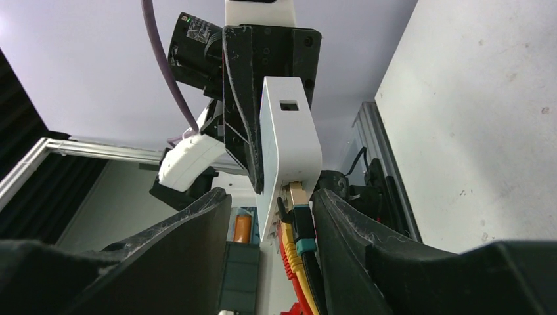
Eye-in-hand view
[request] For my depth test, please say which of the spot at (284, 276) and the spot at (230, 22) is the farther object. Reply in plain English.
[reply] Probably the spot at (284, 276).
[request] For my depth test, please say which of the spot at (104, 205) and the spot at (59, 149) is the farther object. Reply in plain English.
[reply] Probably the spot at (104, 205).
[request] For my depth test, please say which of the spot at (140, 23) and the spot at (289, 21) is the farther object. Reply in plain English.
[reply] Probably the spot at (140, 23).
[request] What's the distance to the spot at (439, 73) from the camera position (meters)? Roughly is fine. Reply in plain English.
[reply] Roughly 0.44 m.
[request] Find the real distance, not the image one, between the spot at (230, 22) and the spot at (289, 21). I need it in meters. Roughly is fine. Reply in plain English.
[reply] They're about 0.05 m apart.
